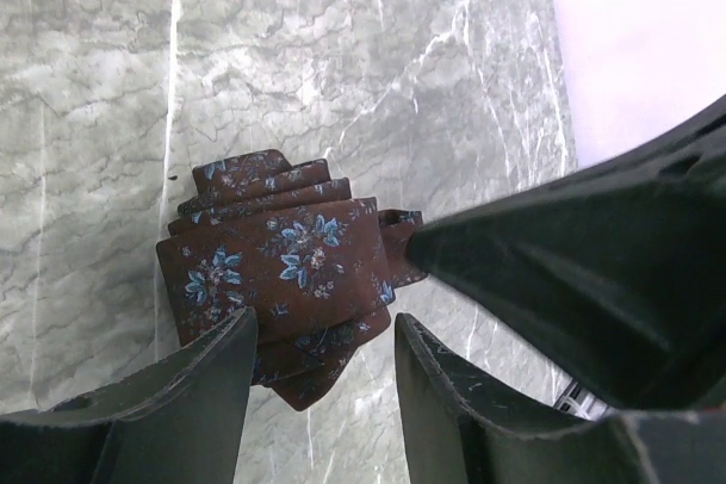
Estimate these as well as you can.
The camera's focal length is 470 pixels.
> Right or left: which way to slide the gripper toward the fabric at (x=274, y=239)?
Left.
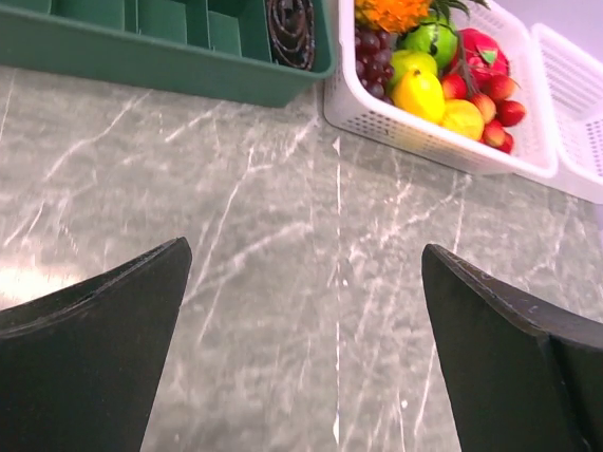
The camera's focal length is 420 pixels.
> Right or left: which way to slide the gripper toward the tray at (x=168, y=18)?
Left.
